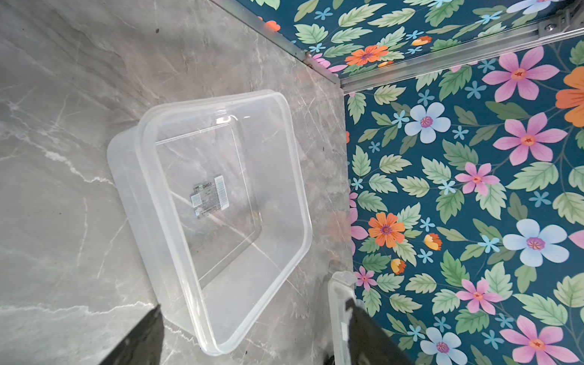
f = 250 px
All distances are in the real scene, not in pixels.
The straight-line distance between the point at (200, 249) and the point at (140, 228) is 6.9 centimeters.
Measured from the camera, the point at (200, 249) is 24.8 centimeters away.
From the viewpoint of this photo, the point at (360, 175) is 72.0 centimeters away.
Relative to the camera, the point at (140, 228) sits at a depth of 19.4 centimeters.
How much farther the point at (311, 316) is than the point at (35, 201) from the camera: 31.2 centimeters.
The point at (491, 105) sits 57.9 centimeters from the camera.
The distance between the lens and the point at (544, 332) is 57.9 centimeters.
